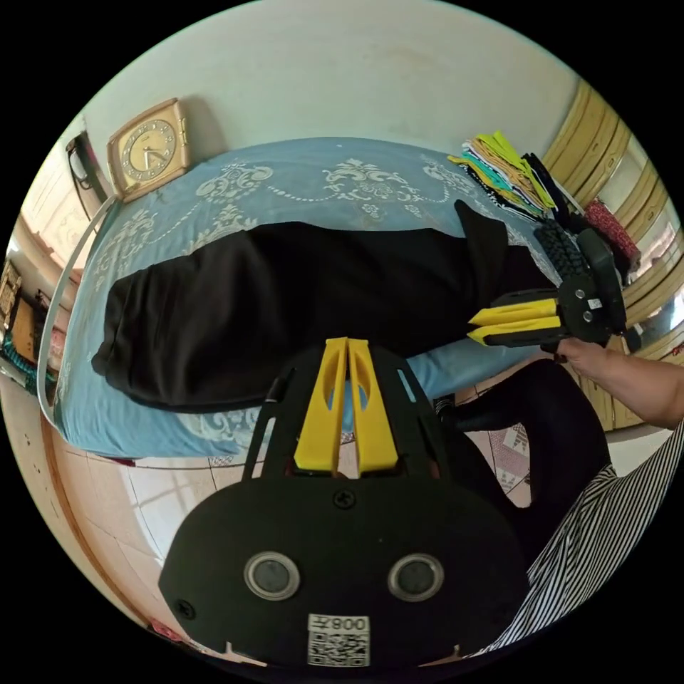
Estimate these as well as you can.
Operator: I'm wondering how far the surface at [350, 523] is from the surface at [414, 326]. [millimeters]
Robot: Roughly 340 mm.
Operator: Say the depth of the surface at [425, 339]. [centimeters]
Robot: Roughly 34.7 cm from the viewpoint.
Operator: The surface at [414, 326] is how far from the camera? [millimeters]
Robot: It's about 346 mm away.
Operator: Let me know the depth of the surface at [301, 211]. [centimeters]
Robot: Roughly 44.7 cm.
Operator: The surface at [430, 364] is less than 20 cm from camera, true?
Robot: No
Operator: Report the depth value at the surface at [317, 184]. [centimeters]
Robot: Somewhere near 49.5 cm.
